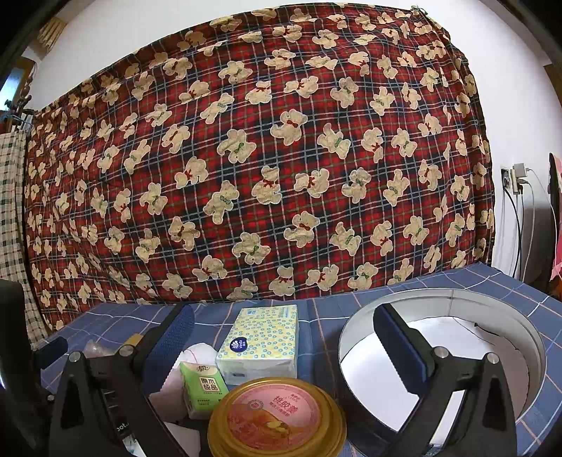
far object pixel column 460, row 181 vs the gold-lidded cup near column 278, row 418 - pixel column 460, row 181
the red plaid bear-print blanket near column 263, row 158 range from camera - 39.7cm
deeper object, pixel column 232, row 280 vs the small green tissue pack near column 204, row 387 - pixel column 232, row 280
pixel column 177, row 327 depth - 9.1cm
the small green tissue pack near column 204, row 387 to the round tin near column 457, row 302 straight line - 37.6cm
